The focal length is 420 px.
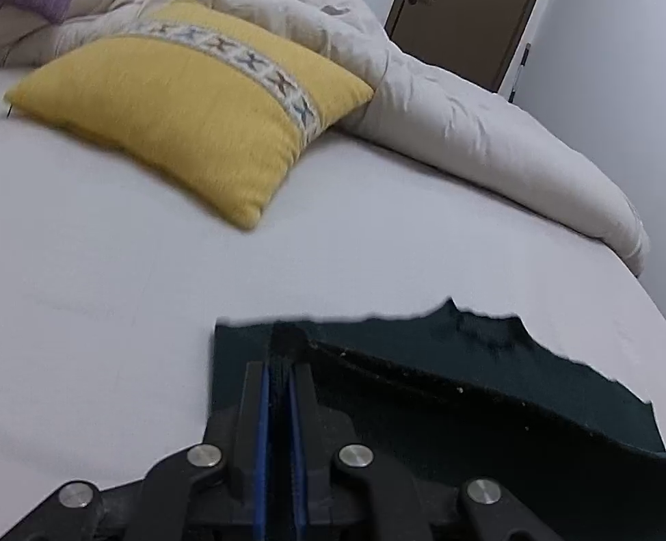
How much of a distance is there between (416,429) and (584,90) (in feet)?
7.418

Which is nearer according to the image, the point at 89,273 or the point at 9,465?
the point at 9,465

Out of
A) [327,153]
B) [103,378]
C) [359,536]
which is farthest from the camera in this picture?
[327,153]

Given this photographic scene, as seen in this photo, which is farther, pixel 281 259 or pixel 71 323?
pixel 281 259

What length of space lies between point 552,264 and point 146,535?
0.714 metres

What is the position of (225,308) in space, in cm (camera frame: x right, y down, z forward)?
(-8.7, 3.2, 33.4)

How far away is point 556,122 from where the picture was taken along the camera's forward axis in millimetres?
2020

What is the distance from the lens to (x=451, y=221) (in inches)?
24.35

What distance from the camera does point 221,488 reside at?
0.232 feet

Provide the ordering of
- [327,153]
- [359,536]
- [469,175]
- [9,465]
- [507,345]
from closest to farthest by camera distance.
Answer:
[359,536]
[9,465]
[507,345]
[327,153]
[469,175]

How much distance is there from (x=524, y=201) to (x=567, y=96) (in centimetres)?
170.0

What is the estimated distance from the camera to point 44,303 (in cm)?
26.3

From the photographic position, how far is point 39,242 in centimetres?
30.4

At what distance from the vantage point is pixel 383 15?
2231 millimetres

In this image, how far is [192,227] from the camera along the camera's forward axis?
0.398 metres

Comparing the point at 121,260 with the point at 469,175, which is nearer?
the point at 121,260

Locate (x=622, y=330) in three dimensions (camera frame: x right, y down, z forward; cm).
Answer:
(48.1, 9.7, 56.5)

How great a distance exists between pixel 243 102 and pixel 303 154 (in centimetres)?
17.1

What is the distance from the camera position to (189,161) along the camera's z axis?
1.386 feet

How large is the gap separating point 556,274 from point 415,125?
348 millimetres

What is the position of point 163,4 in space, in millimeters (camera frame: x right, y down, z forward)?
(-293, -489, 605)

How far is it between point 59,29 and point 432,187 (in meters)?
0.758

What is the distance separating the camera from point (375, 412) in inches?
10.96
